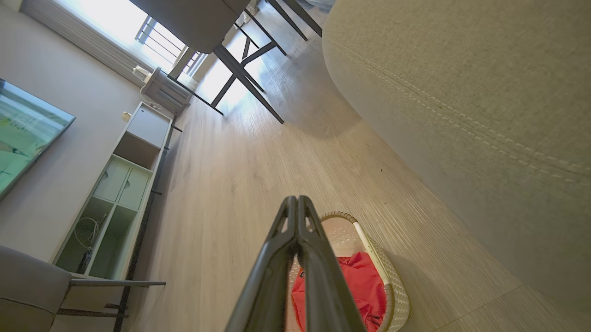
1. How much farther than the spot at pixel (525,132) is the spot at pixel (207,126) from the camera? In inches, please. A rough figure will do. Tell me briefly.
Approximately 78 inches.
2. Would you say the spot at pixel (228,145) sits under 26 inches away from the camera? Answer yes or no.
no
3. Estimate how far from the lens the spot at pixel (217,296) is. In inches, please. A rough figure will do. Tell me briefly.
33 inches from the camera.
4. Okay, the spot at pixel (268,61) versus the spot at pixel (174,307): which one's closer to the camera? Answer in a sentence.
It's the spot at pixel (174,307).
